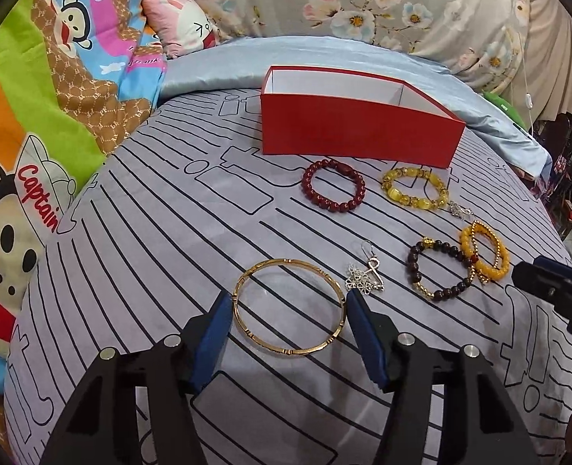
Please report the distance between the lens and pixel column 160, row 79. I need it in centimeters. 37.9 cm.
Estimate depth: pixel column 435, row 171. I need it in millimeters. 234 mm.
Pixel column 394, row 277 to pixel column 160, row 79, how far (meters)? 0.550 m.
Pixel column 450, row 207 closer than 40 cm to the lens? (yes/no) Yes.
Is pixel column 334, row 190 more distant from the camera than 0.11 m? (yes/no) Yes.
